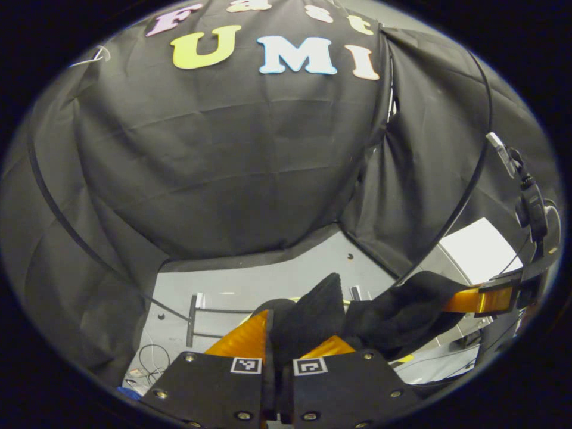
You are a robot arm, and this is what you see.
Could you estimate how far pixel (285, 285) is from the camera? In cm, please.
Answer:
approx. 96.2 centimetres
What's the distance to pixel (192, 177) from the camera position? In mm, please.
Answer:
approx. 754 millimetres
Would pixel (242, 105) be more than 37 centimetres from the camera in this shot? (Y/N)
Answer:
Y
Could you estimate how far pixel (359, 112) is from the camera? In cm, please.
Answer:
approx. 80.8 centimetres
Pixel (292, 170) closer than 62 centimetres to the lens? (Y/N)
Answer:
N
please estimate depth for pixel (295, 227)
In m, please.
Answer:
approx. 1.100 metres
